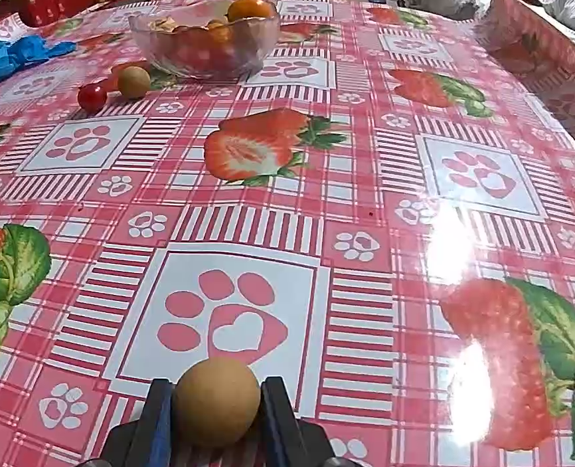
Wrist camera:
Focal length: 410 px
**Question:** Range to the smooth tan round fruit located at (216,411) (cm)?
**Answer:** ~9.9cm

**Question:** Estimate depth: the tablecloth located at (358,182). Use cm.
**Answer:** ~21.2cm

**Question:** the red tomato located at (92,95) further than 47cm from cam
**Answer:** no

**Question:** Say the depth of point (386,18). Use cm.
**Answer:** ~48.1cm

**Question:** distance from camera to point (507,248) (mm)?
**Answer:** ~181mm

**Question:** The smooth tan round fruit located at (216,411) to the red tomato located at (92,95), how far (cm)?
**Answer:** ~26.2cm

